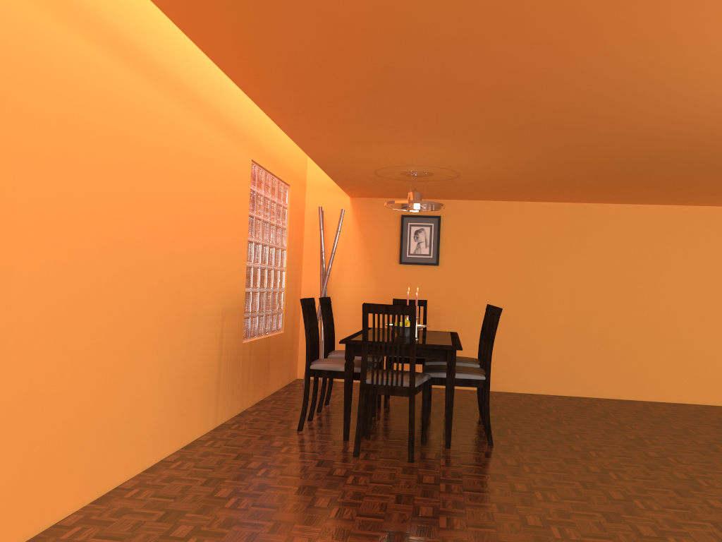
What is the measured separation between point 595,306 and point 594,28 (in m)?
3.97

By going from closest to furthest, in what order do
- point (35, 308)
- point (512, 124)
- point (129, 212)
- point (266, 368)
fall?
point (35, 308), point (129, 212), point (512, 124), point (266, 368)

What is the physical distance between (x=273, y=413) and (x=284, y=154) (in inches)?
81.9

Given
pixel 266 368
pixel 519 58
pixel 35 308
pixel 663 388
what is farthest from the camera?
pixel 663 388

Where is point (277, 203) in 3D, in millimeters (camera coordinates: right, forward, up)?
(-664, 4966, 535)

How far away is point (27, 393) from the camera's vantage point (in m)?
2.04

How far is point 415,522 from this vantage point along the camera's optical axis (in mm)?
2371

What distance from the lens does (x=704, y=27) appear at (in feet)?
6.23

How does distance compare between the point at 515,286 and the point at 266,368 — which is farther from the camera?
the point at 515,286

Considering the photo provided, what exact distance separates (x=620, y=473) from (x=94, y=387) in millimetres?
2525

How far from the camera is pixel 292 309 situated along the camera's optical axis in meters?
5.57

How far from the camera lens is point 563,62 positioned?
223 centimetres

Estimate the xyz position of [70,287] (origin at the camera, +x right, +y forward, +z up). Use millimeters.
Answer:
(-1044, 2243, -59)

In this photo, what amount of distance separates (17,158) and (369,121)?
169cm

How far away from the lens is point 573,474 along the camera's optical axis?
3.10 meters

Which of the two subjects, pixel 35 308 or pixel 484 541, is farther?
pixel 484 541

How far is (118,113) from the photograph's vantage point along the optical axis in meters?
2.52

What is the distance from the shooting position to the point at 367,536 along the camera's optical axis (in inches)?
87.3

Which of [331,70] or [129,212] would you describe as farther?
[129,212]

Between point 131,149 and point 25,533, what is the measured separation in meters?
1.49

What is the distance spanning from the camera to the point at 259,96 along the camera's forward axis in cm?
280

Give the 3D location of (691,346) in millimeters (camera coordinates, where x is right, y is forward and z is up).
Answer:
(2857, 5409, -656)

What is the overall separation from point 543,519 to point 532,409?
2.42 m
